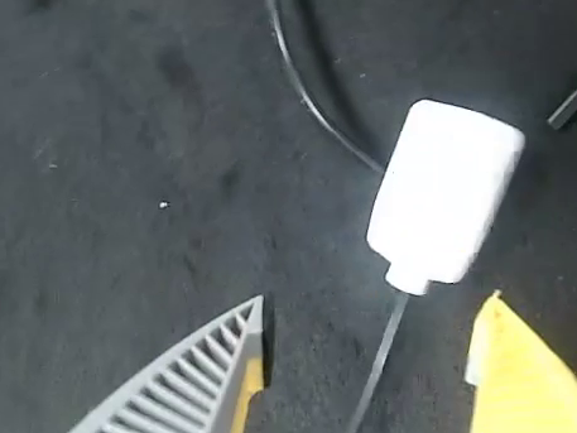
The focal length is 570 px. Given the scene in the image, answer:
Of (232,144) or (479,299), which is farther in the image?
(232,144)

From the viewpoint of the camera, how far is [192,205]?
224 millimetres

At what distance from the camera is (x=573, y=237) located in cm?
18.2

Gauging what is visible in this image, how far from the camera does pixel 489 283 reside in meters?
0.191

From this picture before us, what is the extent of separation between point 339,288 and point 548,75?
0.323 ft

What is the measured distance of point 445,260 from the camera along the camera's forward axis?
150mm

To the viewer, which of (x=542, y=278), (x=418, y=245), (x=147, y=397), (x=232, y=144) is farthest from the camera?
(x=232, y=144)

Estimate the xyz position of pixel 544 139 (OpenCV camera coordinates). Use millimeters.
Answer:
(81, -24, 181)

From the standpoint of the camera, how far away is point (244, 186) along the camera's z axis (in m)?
0.216

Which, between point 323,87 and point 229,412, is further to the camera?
point 323,87

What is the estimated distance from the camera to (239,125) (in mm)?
214

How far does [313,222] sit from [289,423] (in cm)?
7.8

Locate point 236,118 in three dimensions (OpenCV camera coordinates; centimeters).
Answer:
(-1.9, -3.7, 21.4)

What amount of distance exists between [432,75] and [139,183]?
119 millimetres

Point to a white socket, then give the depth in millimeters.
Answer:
(445,189), 148 millimeters

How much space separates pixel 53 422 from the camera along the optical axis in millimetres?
257

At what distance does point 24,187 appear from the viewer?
0.819ft

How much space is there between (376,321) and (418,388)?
1.08 inches
